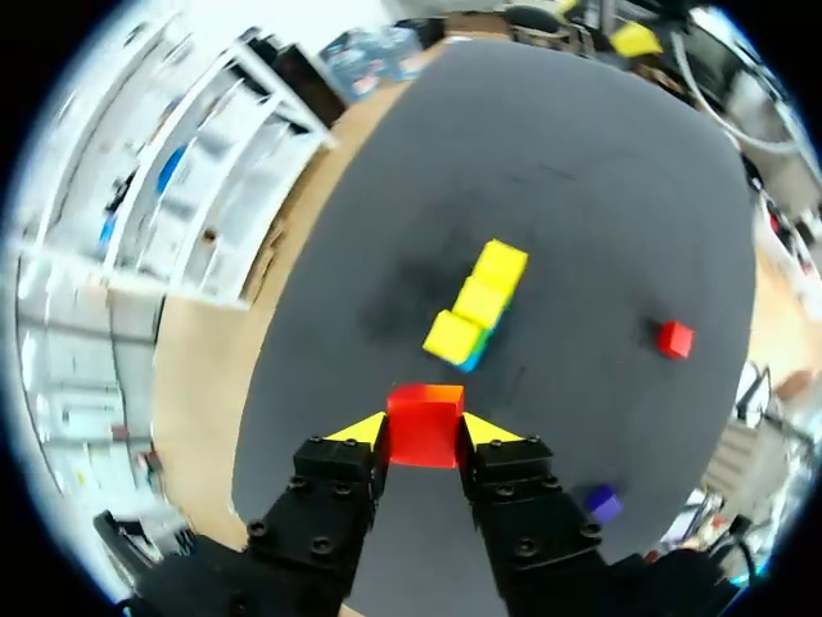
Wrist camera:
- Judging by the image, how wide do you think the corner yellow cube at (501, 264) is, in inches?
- Roughly 1.4 in.
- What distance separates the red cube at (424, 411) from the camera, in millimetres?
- Roughly 109 mm.
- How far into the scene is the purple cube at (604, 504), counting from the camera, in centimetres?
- Roughly 18.2 cm.
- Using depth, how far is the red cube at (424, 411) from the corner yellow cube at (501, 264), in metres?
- Roughly 0.133 m.
